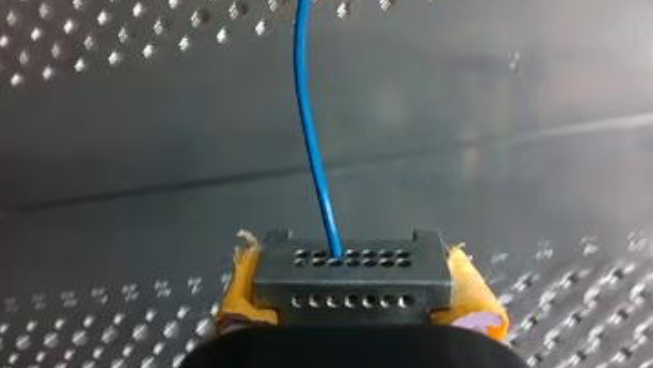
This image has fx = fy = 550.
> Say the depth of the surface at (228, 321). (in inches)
4.6in
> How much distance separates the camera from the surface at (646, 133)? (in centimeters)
23.2cm
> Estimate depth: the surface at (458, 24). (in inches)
9.5in
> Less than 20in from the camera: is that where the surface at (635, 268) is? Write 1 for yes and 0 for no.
1
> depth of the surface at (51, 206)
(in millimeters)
309mm
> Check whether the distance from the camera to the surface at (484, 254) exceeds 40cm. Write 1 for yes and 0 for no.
0
